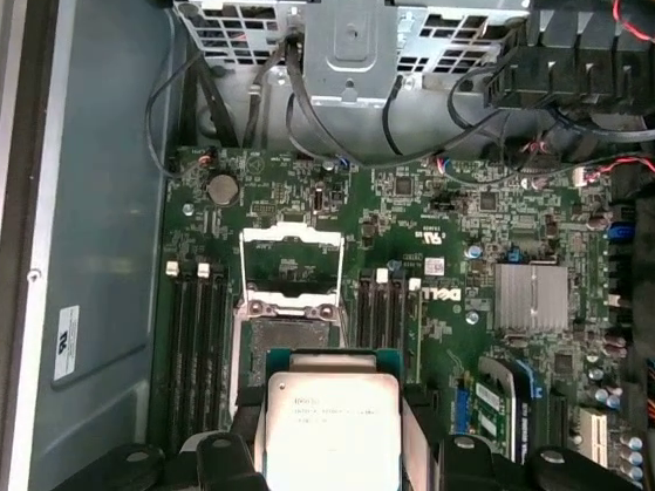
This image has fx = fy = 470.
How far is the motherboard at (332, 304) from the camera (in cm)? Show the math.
Physical size ≈ 30.1 cm
Edge pixels: (158, 298), (607, 316)
Apparent size = √((607 - 158)² + (316 - 298)²) = 449 px
Depth = focal length × physical size / apparent size = 470 × 30.1 / 449 = 31.5 cm
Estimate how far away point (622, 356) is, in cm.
30.0
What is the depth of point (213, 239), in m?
0.32
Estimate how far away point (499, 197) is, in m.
0.32
